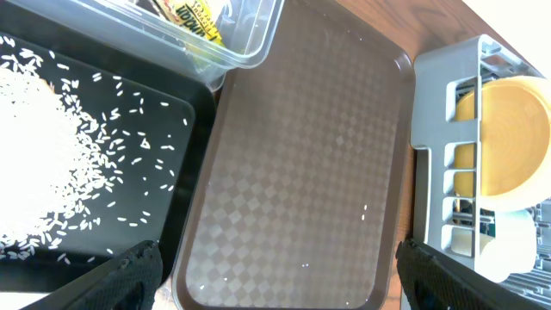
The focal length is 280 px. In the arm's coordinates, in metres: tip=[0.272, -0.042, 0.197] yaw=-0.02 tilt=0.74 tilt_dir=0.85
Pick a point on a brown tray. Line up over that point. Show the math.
Brown tray: at (287, 246)
Where the gripper would land: (169, 205)
Offset right in the picture ≈ 0.136 m
Offset up in the picture ≈ -0.053 m
Picture right, in the arm's axes = (cos(yaw), sin(yaw)) = (cos(-0.02), sin(-0.02)) = (1.000, -0.020)
Picture up, in the arm's axes = (-sin(yaw), cos(yaw)) = (0.020, 1.000)
Move = offset right × picture right + offset up × picture up = 0.136 × (1.000, -0.020) + (-0.053) × (0.020, 1.000) = (0.135, -0.056) m
New position = tip + move = (0.272, -0.042) + (0.135, -0.056) = (0.407, -0.098) m
Length of the move = √(0.135² + (-0.056)²) = 0.146 m
Lined up before moving (within 0.02 m)? 0.146 ≥ 0.02, so no
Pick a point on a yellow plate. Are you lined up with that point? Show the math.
Yellow plate: at (515, 129)
Where the gripper would land: (169, 205)
Offset right in the picture ≈ 0.391 m
Offset up in the picture ≈ 0.094 m
Picture right, in the arm's axes = (cos(yaw), sin(yaw)) = (cos(-0.02), sin(-0.02)) = (1.000, -0.020)
Picture up, in the arm's axes = (-sin(yaw), cos(yaw)) = (0.020, 1.000)
Move = offset right × picture right + offset up × picture up = 0.391 × (1.000, -0.020) + 0.094 × (0.020, 1.000) = (0.393, 0.086) m
New position = tip + move = (0.272, -0.042) + (0.393, 0.086) = (0.665, 0.044) m
Length of the move = √(0.393² + 0.086²) = 0.402 m
Lined up (within 0.02 m)? 0.402 ≥ 0.02, so no
